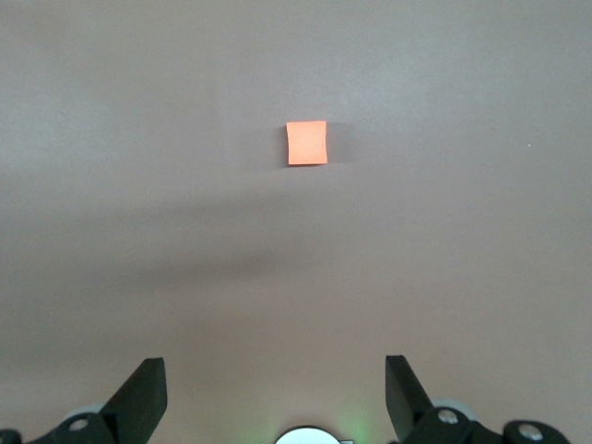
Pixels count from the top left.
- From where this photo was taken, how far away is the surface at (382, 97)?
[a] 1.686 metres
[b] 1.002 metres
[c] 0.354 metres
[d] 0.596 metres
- d
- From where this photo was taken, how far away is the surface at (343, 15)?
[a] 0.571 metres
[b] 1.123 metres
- a
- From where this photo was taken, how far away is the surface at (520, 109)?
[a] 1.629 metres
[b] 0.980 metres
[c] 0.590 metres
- c
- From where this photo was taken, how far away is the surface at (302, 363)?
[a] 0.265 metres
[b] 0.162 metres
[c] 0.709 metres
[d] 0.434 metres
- c
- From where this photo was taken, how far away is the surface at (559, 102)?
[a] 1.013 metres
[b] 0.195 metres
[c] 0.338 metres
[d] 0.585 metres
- d
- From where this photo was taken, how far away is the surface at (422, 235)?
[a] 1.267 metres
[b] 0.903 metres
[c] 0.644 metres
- c
